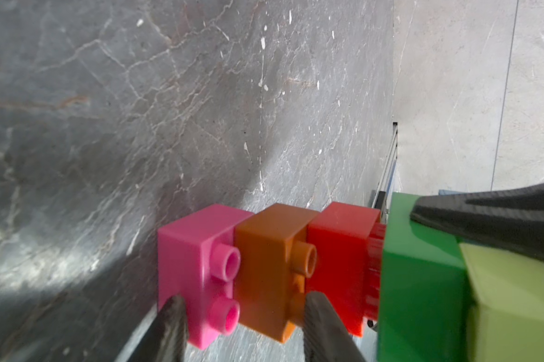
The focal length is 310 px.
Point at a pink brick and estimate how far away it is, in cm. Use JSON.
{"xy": [198, 257], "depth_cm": 9.1}
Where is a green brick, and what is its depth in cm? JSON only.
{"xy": [425, 287], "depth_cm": 8.1}
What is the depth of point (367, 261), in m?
0.096
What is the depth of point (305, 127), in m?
0.208
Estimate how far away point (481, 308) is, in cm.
6.3
